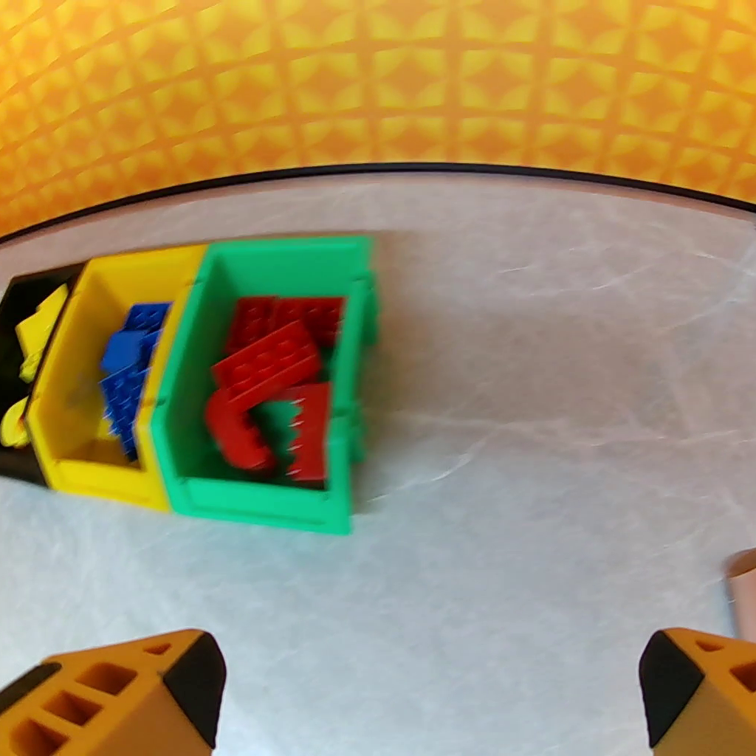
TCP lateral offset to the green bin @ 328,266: Left by 6 cm
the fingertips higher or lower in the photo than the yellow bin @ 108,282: Lower
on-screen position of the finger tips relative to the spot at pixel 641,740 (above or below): Above
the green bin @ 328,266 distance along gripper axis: 27 cm
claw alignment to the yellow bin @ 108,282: Left by 25 cm, up by 2 cm
